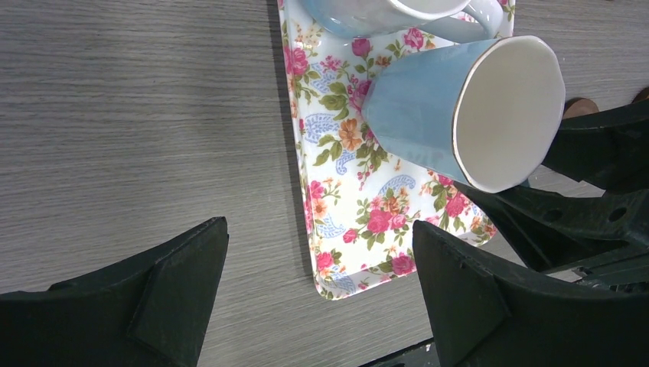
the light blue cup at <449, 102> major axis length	4.4 inches
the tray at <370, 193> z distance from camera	11.5 inches
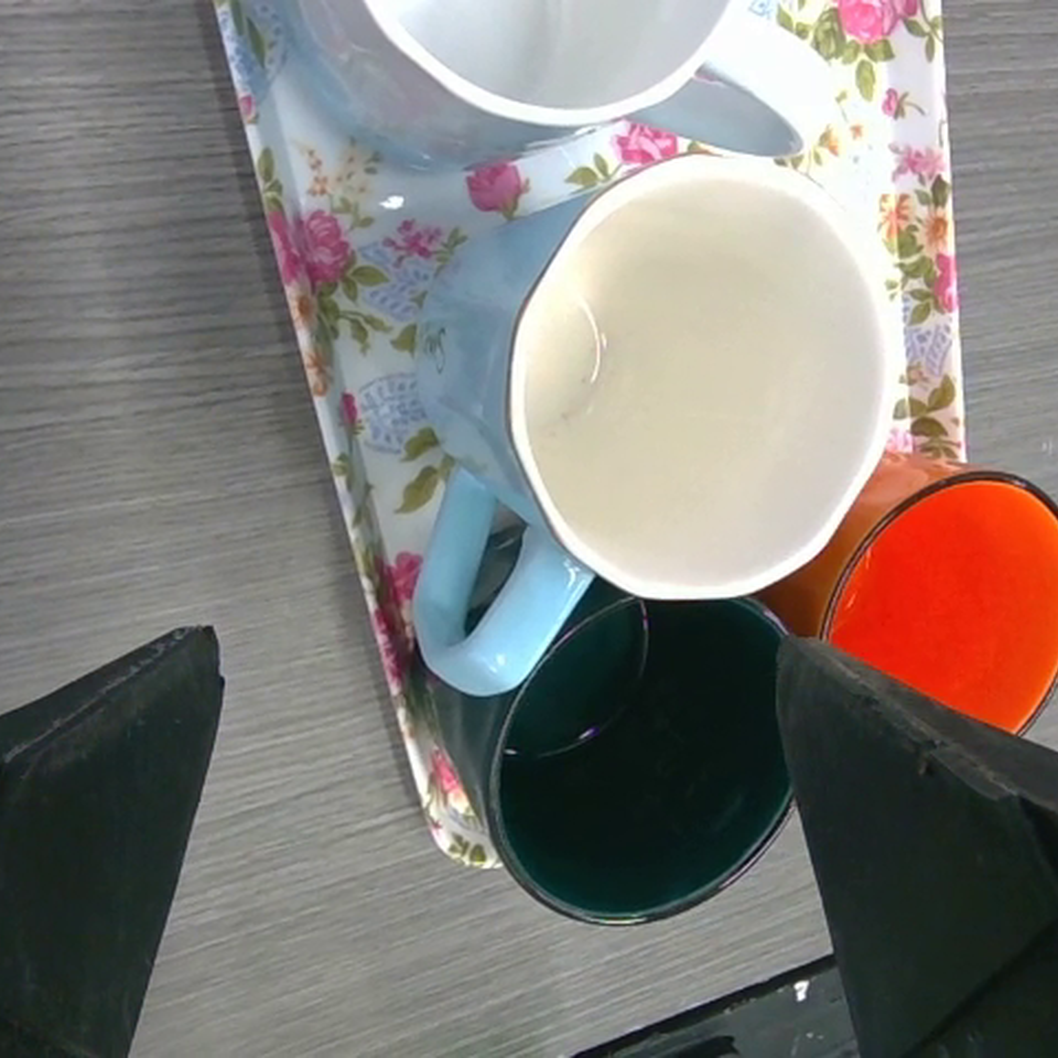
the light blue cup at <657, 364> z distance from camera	9.7 inches
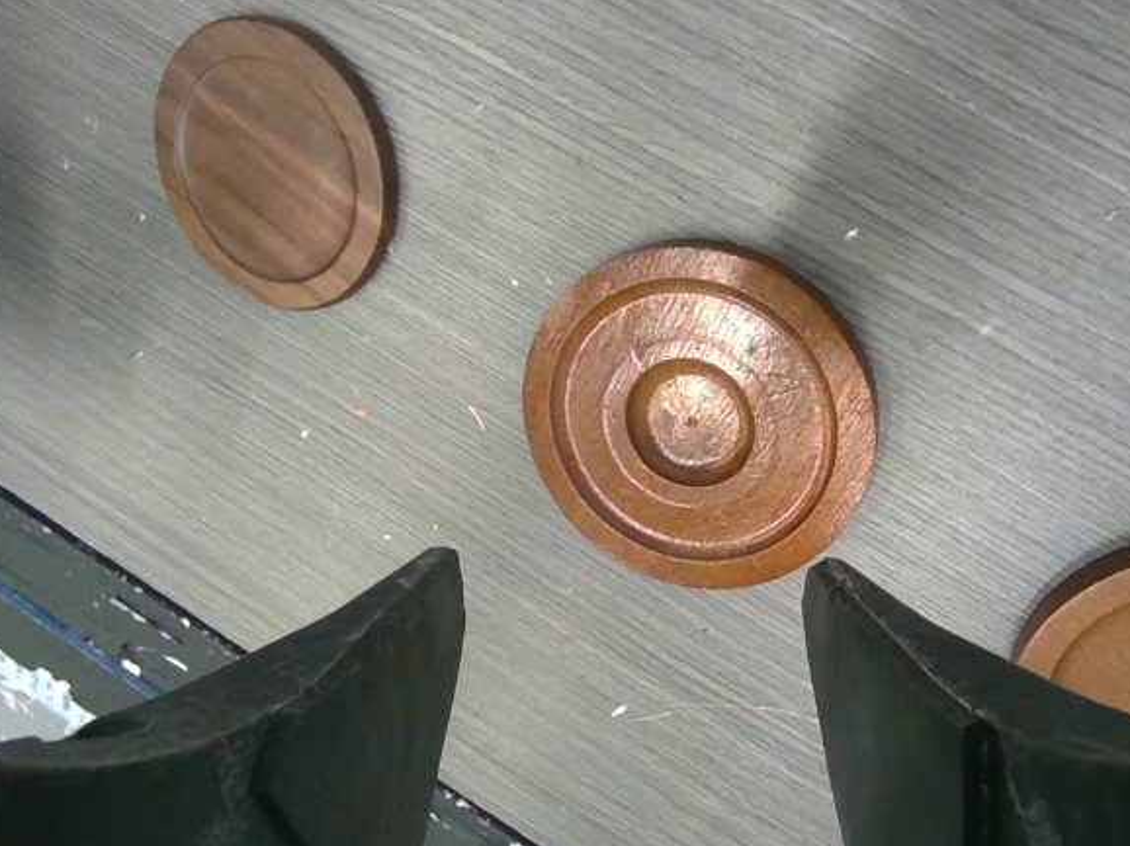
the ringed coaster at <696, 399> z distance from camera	10.0 inches
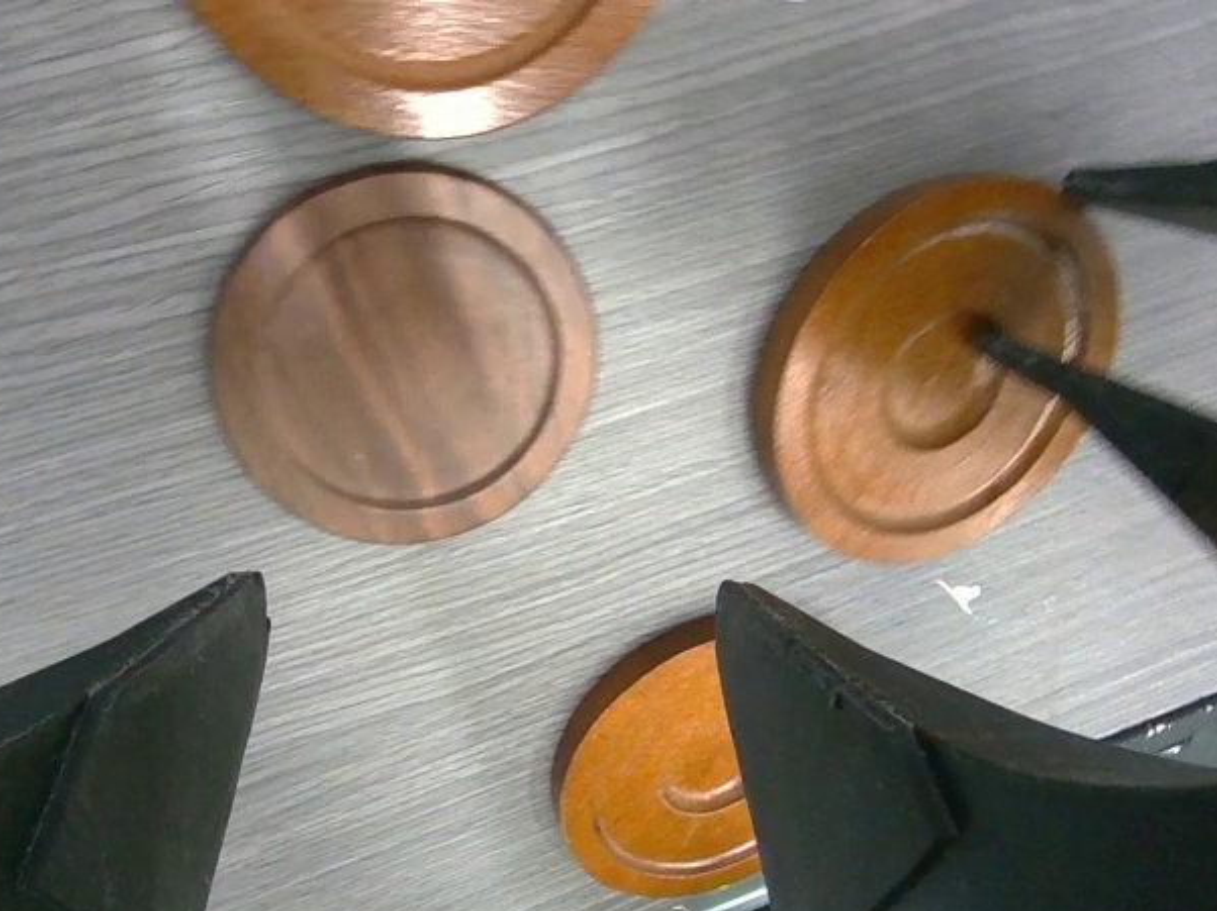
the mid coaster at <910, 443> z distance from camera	9.7 inches
